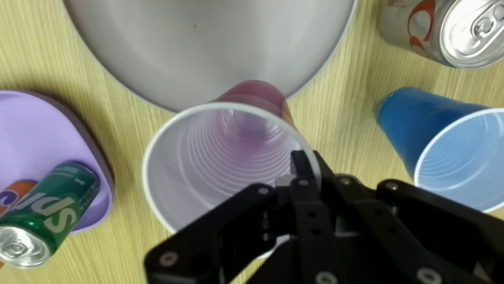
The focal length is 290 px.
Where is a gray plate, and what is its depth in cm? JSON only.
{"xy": [205, 43], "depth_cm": 28.6}
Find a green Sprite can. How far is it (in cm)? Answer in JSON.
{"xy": [54, 205], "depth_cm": 28.4}
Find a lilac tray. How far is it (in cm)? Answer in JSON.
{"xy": [35, 130], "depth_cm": 33.0}
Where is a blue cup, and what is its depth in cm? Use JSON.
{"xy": [425, 130], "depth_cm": 22.3}
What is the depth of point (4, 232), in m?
0.26
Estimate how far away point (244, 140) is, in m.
0.25
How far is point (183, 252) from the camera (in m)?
0.09
